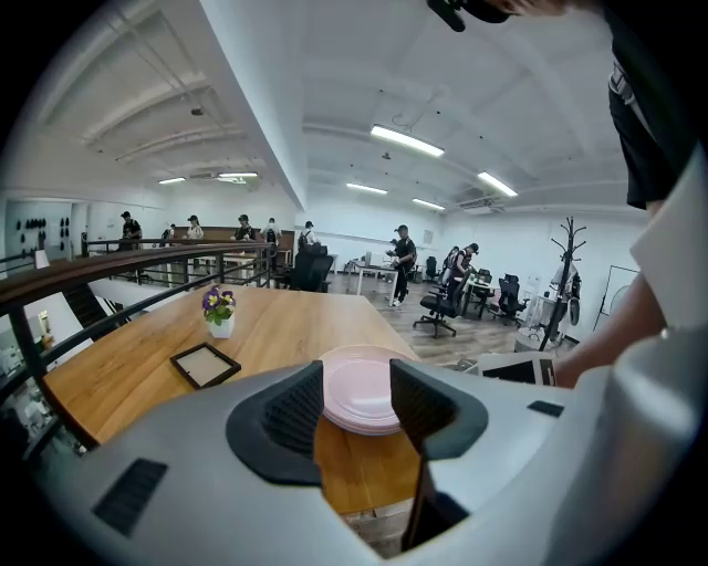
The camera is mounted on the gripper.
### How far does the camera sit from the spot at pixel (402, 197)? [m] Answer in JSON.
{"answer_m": 5.41}

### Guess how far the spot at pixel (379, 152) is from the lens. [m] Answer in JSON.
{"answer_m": 3.26}

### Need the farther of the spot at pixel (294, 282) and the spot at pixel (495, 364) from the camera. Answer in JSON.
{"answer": "spot at pixel (294, 282)"}

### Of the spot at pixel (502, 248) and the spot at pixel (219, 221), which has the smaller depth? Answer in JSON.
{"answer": "spot at pixel (502, 248)"}

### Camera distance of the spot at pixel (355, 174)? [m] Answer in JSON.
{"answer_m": 4.48}

